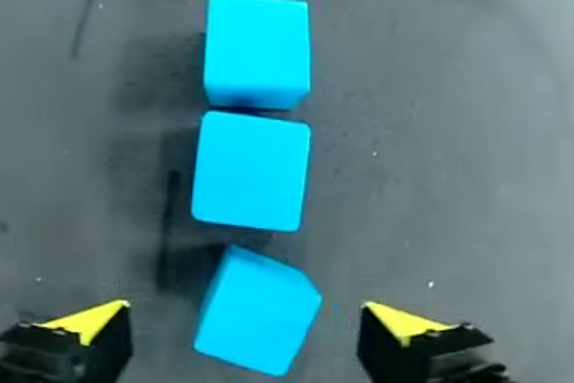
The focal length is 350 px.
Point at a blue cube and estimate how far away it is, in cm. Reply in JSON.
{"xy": [255, 66], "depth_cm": 9.4}
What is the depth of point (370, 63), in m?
0.126
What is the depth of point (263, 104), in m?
0.113
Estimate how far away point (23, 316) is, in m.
0.118
